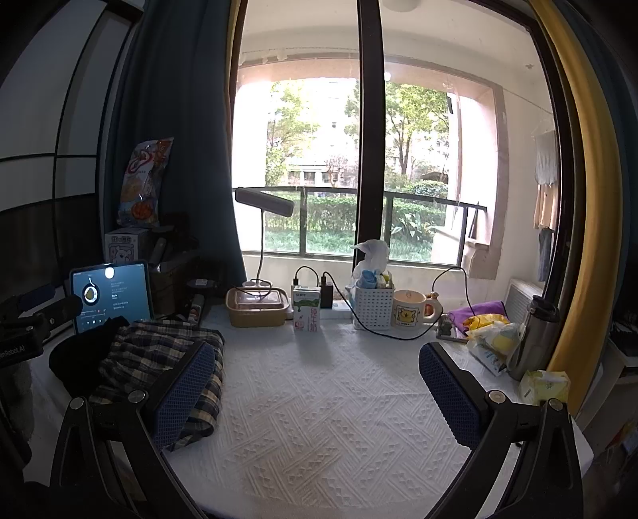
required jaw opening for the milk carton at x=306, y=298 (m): 0.062
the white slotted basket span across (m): 0.100
